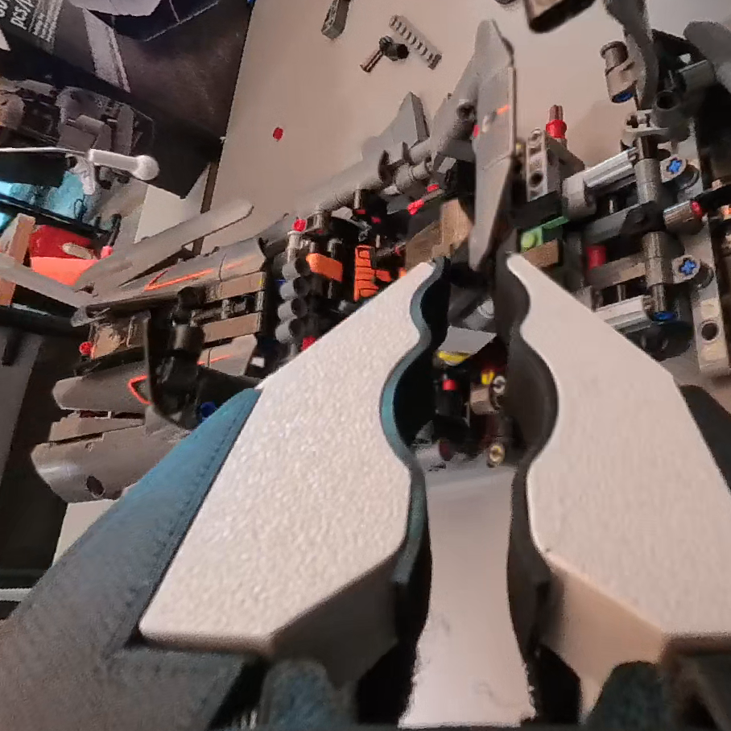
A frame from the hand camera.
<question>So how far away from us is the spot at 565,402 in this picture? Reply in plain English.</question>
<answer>Looking through the camera, the spot at 565,402 is about 8.8cm away.</answer>
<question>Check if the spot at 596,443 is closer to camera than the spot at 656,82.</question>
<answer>Yes.</answer>
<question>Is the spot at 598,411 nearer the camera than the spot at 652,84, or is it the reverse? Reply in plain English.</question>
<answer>For the spot at 598,411 versus the spot at 652,84, closer to the camera is the spot at 598,411.</answer>
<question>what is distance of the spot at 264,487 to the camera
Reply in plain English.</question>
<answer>The spot at 264,487 sits 8.3cm from the camera.</answer>
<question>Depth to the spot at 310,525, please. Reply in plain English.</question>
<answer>The camera is separated from the spot at 310,525 by 7.7cm.</answer>
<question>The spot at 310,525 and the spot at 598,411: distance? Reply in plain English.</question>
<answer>In the real scene, the spot at 310,525 and the spot at 598,411 are separated by 4.1cm, point to point.</answer>
